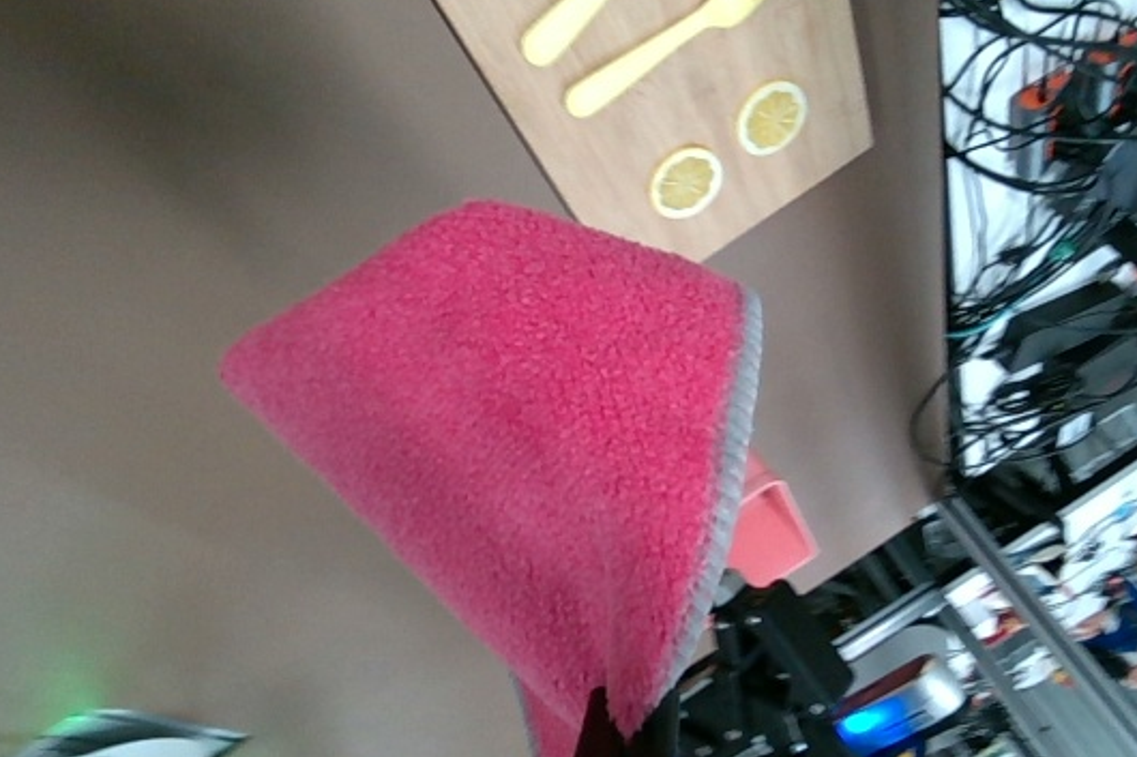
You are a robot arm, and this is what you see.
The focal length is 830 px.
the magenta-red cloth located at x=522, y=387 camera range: 7.4 inches
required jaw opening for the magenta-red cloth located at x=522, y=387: 3.9 inches
